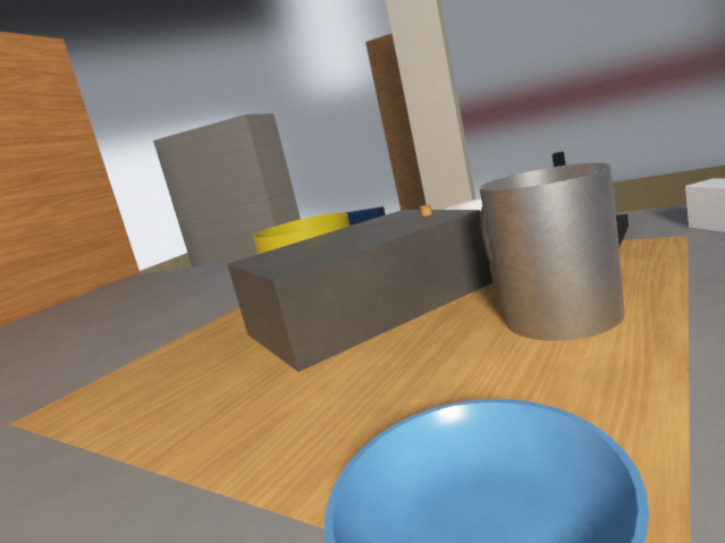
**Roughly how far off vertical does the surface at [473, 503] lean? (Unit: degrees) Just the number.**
90

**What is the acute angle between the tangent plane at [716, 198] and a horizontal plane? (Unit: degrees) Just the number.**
90

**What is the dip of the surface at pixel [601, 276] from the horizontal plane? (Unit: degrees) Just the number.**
89

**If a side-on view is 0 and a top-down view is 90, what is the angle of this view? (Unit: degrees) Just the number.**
14

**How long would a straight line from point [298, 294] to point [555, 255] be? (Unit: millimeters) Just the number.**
175

